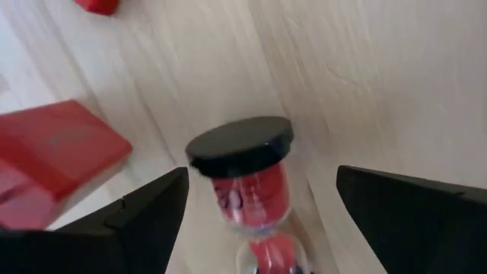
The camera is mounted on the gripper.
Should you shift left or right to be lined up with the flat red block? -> left
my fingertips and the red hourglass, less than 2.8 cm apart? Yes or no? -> yes
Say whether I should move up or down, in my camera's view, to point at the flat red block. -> up
